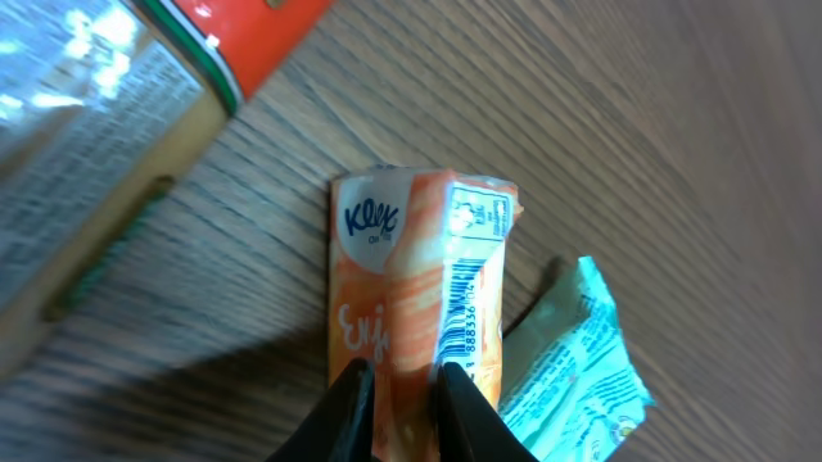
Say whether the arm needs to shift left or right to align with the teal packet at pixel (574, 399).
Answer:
Right.
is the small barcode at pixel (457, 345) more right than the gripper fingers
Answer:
Yes.
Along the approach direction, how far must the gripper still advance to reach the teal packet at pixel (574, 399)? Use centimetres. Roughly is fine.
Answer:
Around 5 centimetres.
